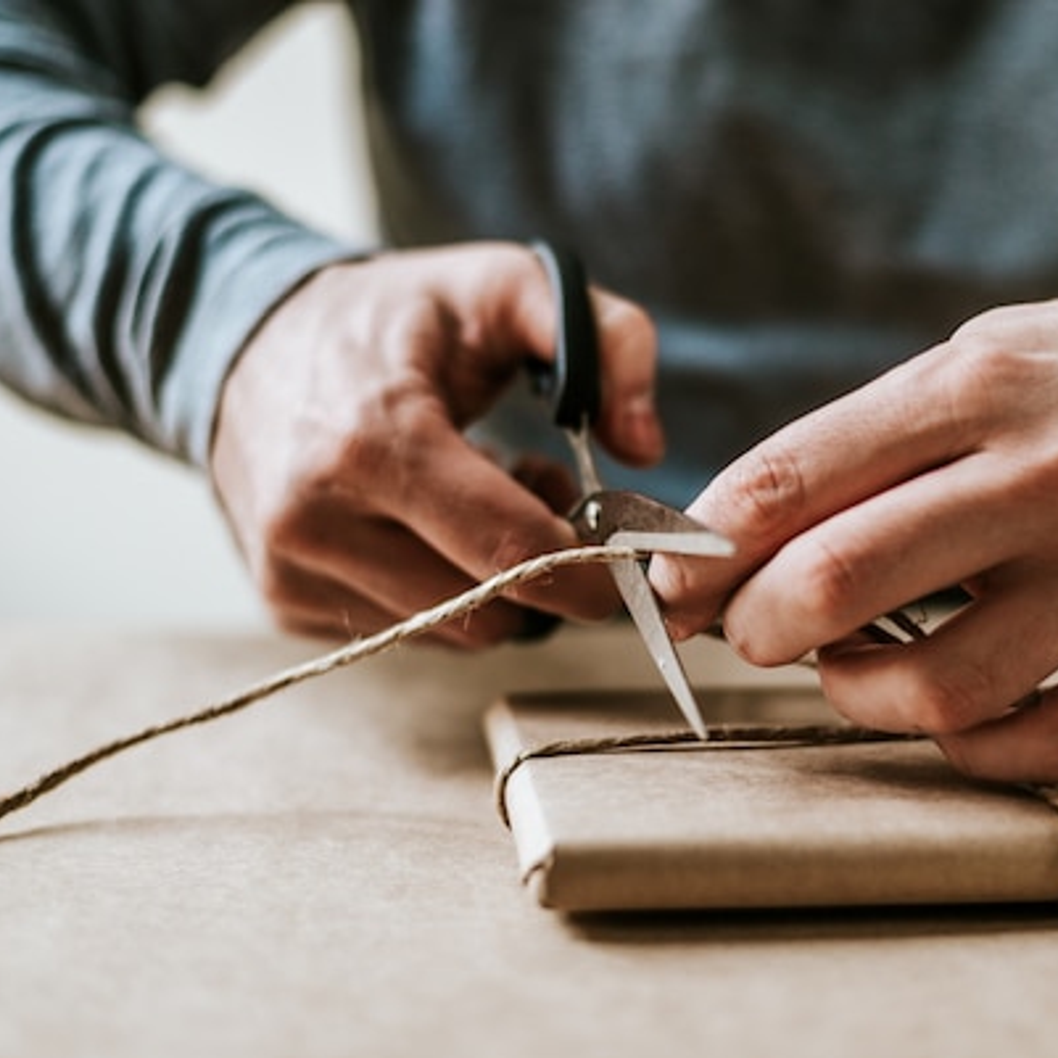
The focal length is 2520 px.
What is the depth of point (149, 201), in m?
0.676
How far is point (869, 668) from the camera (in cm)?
52.0
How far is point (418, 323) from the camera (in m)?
0.623
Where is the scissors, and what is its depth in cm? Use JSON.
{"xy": [613, 505], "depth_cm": 57.2}
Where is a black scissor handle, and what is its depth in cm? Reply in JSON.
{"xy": [571, 344], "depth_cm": 62.9}
